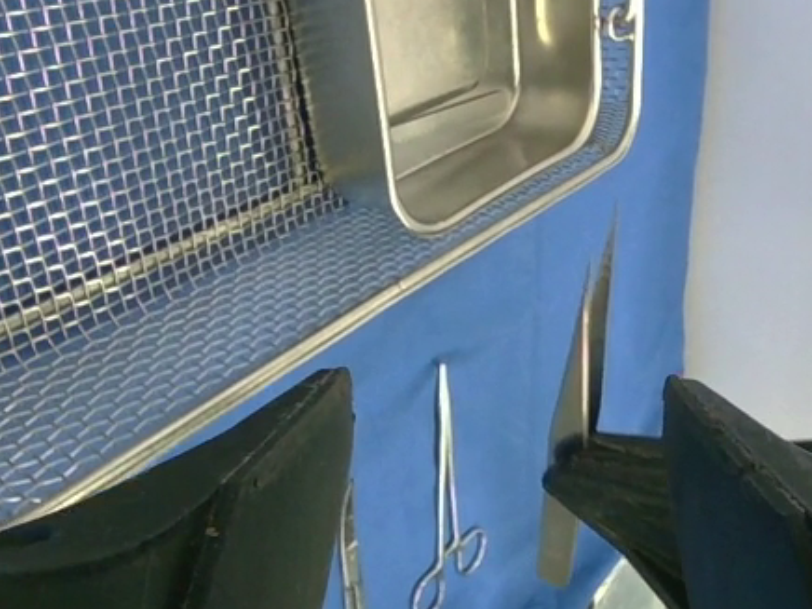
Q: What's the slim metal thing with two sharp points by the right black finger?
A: It's a pair of pointed tweezers.
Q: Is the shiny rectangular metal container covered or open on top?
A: Open on top.
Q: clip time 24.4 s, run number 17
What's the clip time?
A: The clip time is 24.4 s.
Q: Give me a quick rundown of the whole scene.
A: A black gripper is over a blue surface, with a pair of pointed metal tweezers at its right finger. A wire mesh basket holding a shiny metal container fills the upper left. A ring-handled metal instrument and part of another slim metal tool lie near the bottom.
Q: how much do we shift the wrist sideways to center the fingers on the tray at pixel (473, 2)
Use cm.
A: 1.7 cm left
